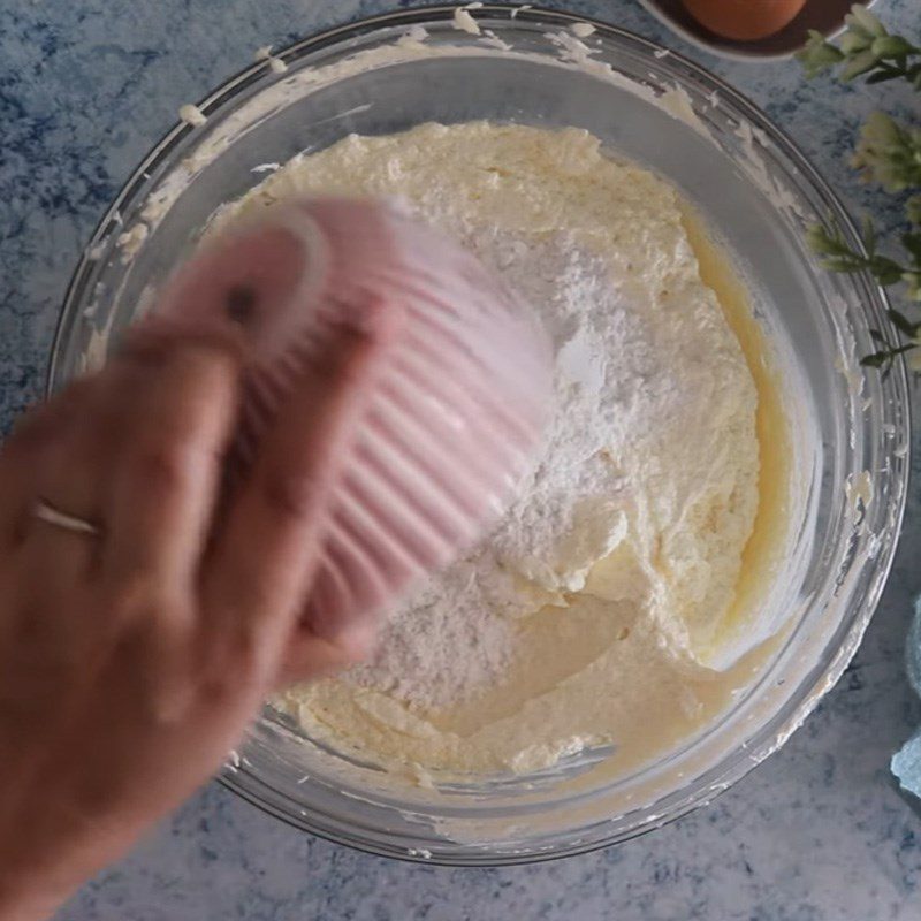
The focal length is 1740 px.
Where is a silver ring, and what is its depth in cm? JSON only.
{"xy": [62, 519], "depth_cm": 44.5}
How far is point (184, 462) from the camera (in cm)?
42.5
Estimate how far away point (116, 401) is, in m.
0.453
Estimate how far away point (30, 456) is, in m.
0.463
